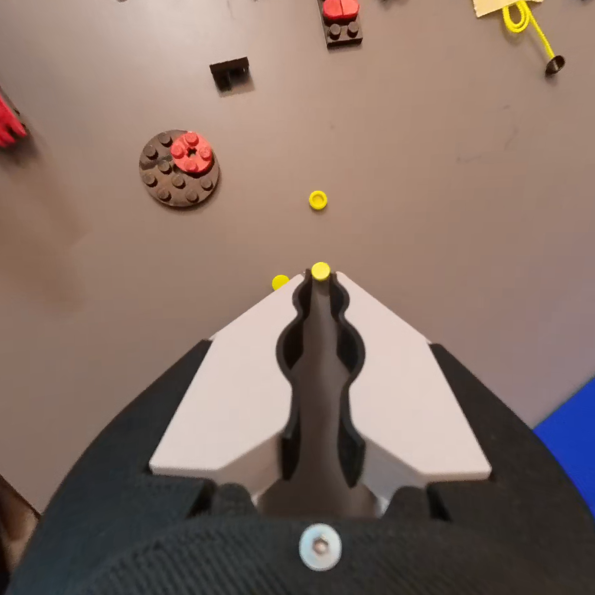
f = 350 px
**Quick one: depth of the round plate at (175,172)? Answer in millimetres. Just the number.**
154

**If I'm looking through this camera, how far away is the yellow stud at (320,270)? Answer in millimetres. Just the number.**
154

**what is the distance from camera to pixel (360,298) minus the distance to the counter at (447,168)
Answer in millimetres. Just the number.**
-48

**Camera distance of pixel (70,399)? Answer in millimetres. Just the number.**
154

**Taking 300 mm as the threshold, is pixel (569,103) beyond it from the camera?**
no

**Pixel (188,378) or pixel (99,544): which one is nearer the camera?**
pixel (99,544)

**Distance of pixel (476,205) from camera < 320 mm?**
yes

